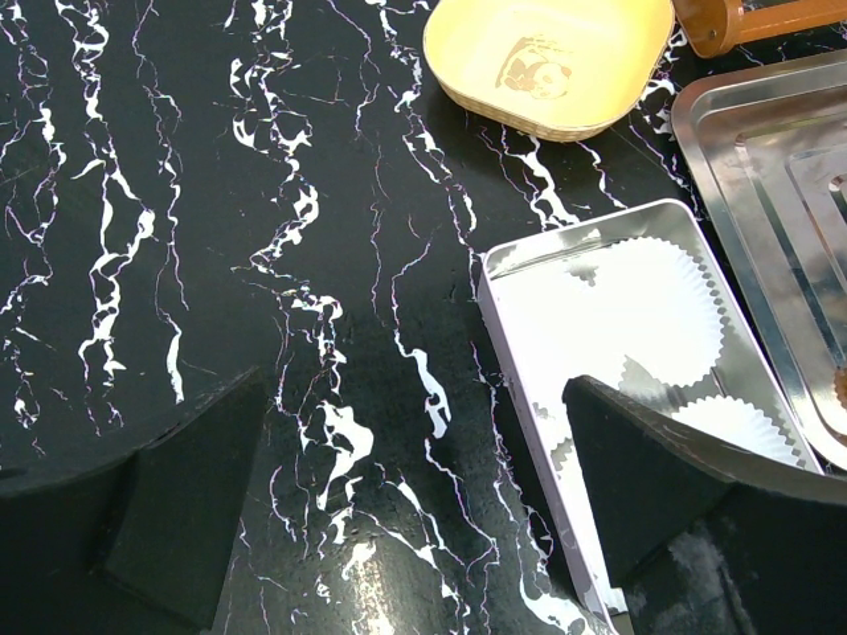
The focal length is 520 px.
Input: Would turning the camera to the left make the yellow bowl at pixel (553, 69) drift toward the edge of the frame?
Output: yes
Input: In normalised coordinates running from -1 at the left edge to +1 at the right edge, is the tray at pixel (760, 131)'s horizontal coordinate positive or negative?
Output: positive
